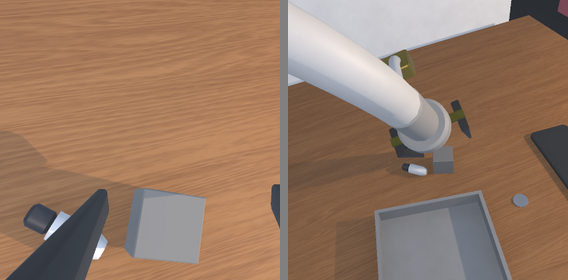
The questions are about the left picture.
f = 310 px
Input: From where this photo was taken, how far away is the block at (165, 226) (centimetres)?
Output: Roughly 16.1 centimetres
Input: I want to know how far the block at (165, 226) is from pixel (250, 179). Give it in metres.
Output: Roughly 0.084 metres
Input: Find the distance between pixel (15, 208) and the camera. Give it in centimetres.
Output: Roughly 18.5 centimetres
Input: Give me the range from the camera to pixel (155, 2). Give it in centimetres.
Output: Roughly 22.4 centimetres
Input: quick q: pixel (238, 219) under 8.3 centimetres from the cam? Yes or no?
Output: No
